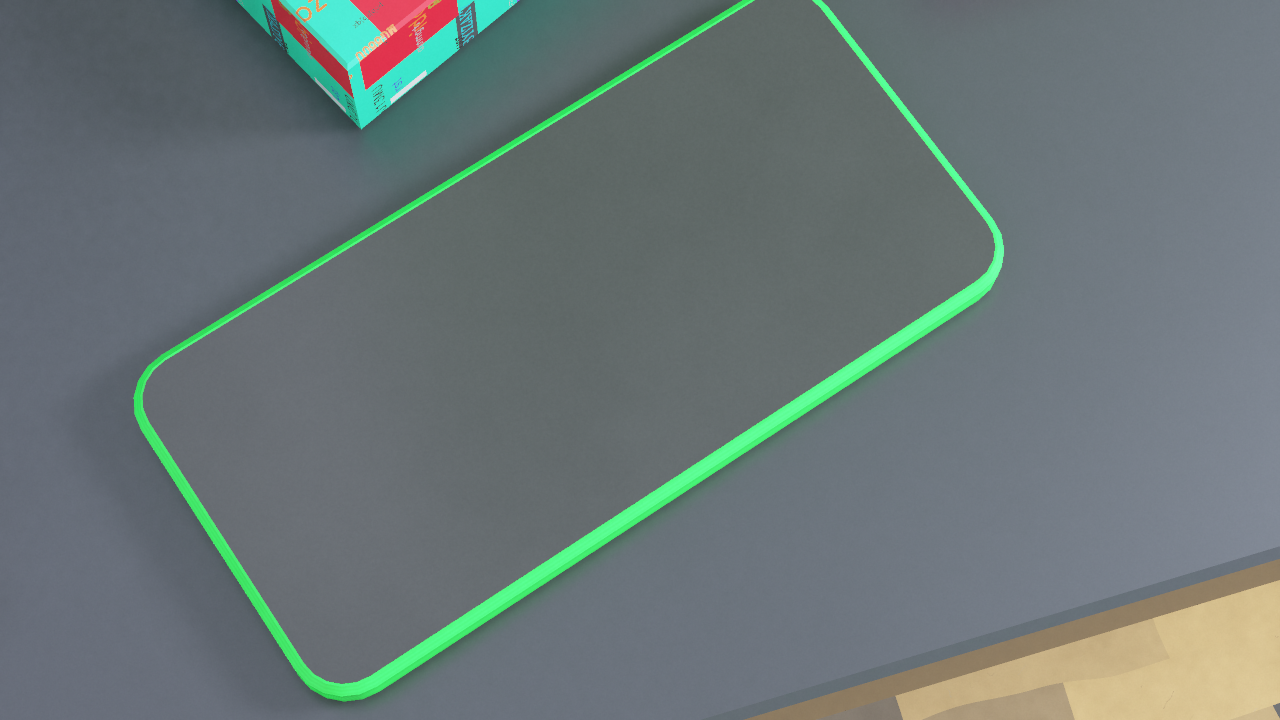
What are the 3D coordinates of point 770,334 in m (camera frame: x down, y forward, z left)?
(-0.005, 0.471, -0.025)

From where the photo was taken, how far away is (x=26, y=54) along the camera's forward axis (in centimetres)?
49.7

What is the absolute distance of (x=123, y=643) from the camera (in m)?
0.458

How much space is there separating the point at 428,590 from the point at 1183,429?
0.149 meters

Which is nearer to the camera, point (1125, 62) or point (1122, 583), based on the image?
point (1122, 583)

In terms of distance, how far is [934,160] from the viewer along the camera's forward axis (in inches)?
19.03

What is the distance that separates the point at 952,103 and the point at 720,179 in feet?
0.173

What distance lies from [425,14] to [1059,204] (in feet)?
0.432

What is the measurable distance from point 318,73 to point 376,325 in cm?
5.5

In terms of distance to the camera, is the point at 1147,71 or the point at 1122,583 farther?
the point at 1147,71

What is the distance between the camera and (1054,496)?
0.470 m

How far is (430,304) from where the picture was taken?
1.550 feet

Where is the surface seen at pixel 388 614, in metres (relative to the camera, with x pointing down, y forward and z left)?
(0.047, 0.453, 0.047)

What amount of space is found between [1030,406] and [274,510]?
0.483 feet

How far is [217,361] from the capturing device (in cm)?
46.8

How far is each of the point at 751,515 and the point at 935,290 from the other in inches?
2.23

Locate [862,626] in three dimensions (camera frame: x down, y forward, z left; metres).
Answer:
(0.050, 0.461, -0.042)

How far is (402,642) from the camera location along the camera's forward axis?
1.479 feet

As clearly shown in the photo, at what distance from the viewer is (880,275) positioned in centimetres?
47.5

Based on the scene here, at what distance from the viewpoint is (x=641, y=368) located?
0.469m
